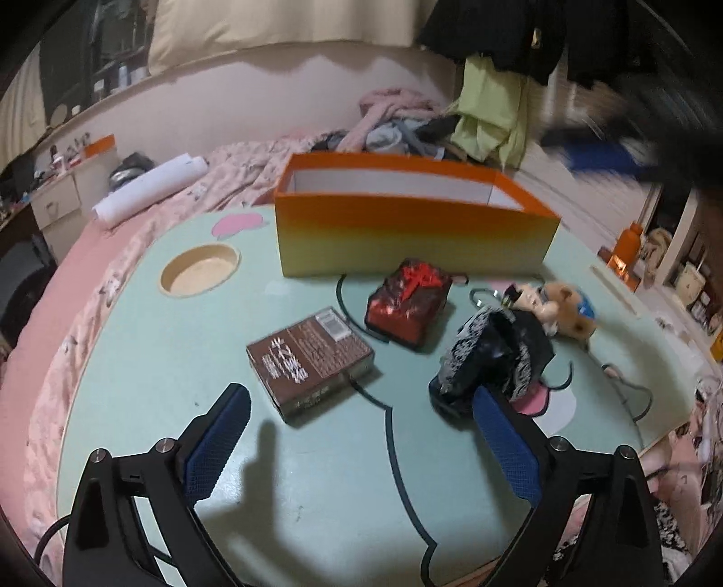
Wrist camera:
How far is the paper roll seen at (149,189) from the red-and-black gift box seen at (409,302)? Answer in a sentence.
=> Going straight from the paper roll seen at (149,189) to the red-and-black gift box seen at (409,302) covers 44.0 inches.
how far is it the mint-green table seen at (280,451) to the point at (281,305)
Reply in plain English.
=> Straight-line distance, the mint-green table seen at (280,451) to the point at (281,305): 4.0 inches.
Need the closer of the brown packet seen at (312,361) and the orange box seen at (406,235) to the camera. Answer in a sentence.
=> For the brown packet seen at (312,361) versus the orange box seen at (406,235), closer to the camera is the brown packet.
